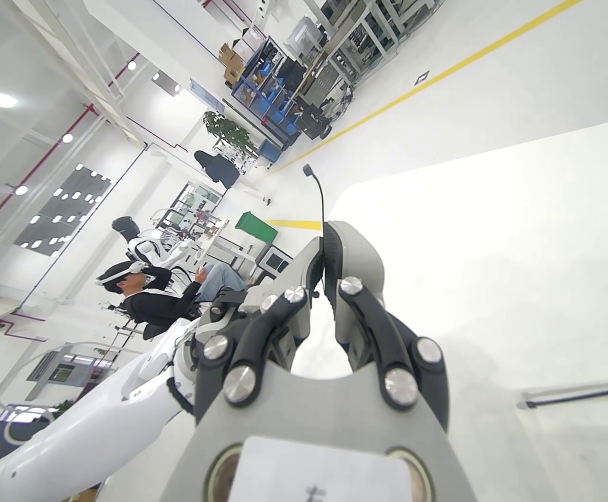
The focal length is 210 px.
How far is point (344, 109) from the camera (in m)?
3.465
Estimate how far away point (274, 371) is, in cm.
6.2
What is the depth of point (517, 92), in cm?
118.8
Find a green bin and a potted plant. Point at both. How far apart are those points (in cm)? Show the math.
Green bin: pixel (257, 228), depth ~ 261.6 cm
Potted plant: pixel (227, 131), depth ~ 489.1 cm
Gap across the image ~ 270.7 cm
Depth gap = 489.1 - 261.6 = 227.5 cm
Distance = sqrt(gap across the image**2 + depth gap**2) = sqrt(270.7**2 + 227.5**2) = 353.6 cm
